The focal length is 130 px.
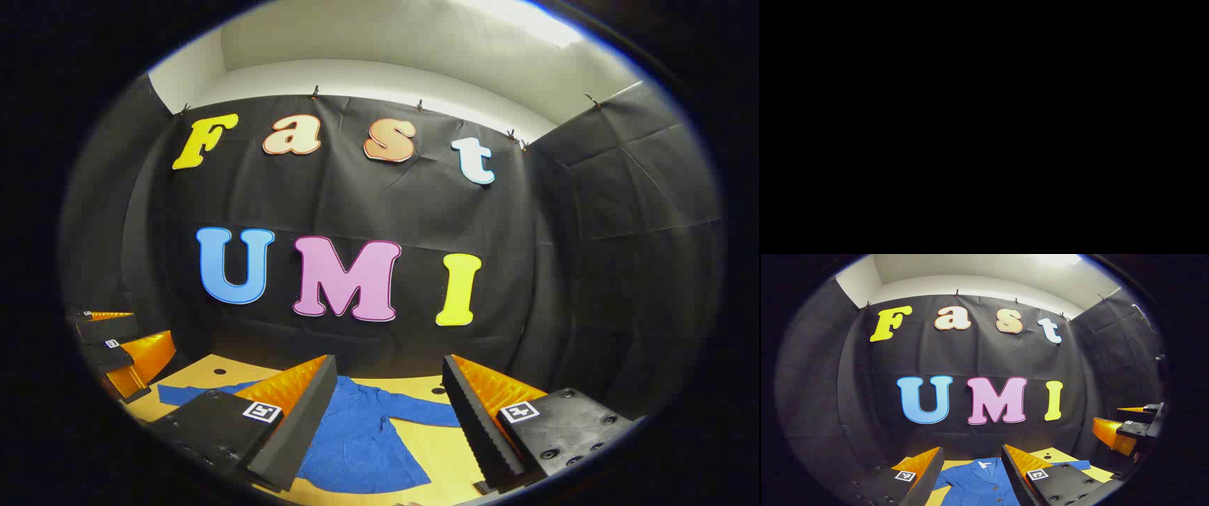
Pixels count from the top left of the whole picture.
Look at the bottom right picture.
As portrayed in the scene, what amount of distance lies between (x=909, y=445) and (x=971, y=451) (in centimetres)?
41.3

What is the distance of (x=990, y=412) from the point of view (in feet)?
2.47

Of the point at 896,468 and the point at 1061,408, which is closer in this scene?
the point at 896,468

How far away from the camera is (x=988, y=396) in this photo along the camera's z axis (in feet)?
2.49

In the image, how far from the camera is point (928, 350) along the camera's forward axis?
28.86 inches

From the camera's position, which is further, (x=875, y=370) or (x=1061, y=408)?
(x=1061, y=408)

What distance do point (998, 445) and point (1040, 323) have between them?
1066 millimetres

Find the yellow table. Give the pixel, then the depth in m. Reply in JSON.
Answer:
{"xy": [1058, 456], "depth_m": 0.691}

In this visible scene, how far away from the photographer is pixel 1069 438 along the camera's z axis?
833 millimetres

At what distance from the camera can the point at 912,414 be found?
67.3 centimetres

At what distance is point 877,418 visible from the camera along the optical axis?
62.6 cm

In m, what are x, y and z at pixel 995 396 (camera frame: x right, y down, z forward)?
(0.061, 0.105, 0.765)

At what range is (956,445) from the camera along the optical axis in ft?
2.35

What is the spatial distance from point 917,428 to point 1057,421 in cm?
97.4

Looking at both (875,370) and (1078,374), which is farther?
(1078,374)

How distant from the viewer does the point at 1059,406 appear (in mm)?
838

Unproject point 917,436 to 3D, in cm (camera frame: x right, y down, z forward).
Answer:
(-41.9, 39.7, 67.4)

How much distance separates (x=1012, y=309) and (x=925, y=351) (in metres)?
0.74

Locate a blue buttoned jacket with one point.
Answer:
[977,494]
